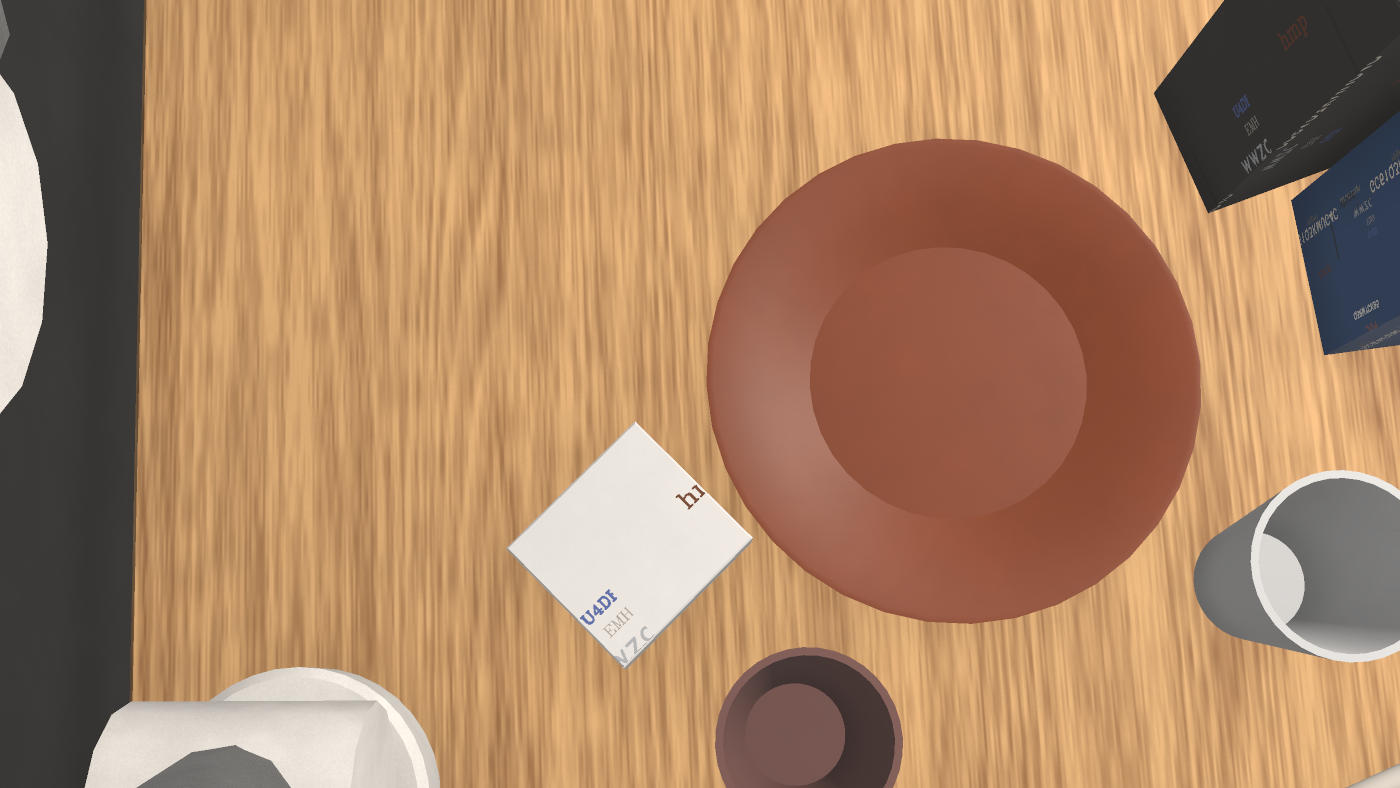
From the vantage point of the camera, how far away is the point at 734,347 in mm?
687

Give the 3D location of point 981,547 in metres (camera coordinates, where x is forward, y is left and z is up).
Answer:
(0.678, -0.123, -0.067)

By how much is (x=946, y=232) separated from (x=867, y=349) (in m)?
0.07

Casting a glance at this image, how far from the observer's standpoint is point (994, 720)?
0.67 meters

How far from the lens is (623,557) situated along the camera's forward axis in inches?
25.97

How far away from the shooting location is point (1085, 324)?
699 millimetres

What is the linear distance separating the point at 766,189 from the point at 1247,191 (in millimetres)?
216

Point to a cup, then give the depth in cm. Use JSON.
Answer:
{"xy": [808, 725], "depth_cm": 66.9}

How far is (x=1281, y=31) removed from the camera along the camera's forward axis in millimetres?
591

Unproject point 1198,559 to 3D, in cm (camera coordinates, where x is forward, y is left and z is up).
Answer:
(68.2, -21.9, -7.3)

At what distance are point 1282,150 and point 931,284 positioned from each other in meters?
0.16

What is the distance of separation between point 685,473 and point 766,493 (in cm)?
3.7

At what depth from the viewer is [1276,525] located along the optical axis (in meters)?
0.67

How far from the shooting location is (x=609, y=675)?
67.7cm

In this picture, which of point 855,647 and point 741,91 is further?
point 741,91

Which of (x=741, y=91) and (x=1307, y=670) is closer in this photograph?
(x=1307, y=670)

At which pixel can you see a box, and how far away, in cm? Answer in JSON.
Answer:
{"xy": [630, 545], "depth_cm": 66.1}

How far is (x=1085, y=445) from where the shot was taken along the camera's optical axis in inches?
27.13
